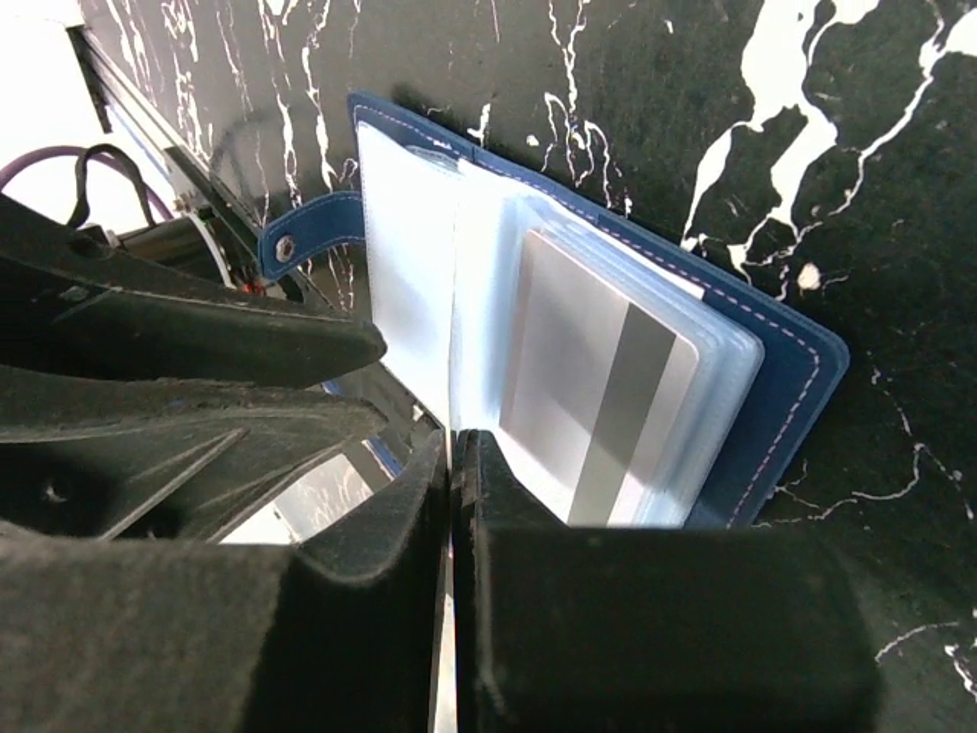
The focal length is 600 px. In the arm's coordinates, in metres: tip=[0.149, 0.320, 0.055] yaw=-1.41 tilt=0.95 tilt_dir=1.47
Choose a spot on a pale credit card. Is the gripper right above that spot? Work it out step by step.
Pale credit card: at (603, 390)
Spot straight below the gripper: (542, 395)
Offset right in the image ≈ 0.020 m
Offset up in the image ≈ 0.015 m
Image right, in the arm's axes = (cos(yaw), sin(yaw)) = (cos(-1.41), sin(-1.41)) = (0.160, -0.987)
Image up, in the arm's axes = (-sin(yaw), cos(yaw)) = (0.987, 0.160)
Move = offset right · image right + offset up · image up = 0.020 · (0.160, -0.987) + 0.015 · (0.987, 0.160) = (0.018, -0.017) m
Goal = tip + move = (0.149, 0.320) + (0.018, -0.017) = (0.167, 0.303) m
Length of the move = √(0.018² + (-0.017)²) = 0.025 m
Lined up (within 0.02 m)? 0.025 ≥ 0.02, so no
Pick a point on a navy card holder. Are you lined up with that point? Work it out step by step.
Navy card holder: at (782, 410)
Spot straight below the gripper: (542, 395)
Offset right in the image ≈ 0.057 m
Offset up in the image ≈ 0.031 m (as if seen from straight overhead; perspective puts the point's pixel below the landing spot)
Image right, in the arm's axes = (cos(yaw), sin(yaw)) = (cos(-1.41), sin(-1.41)) = (0.160, -0.987)
Image up, in the arm's axes = (-sin(yaw), cos(yaw)) = (0.987, 0.160)
Move = offset right · image right + offset up · image up = 0.057 · (0.160, -0.987) + 0.031 · (0.987, 0.160) = (0.040, -0.051) m
Goal = tip + move = (0.149, 0.320) + (0.040, -0.051) = (0.189, 0.269) m
Length of the move = √(0.040² + (-0.051)²) = 0.065 m
Lined up (within 0.02 m)? 0.065 ≥ 0.02, so no
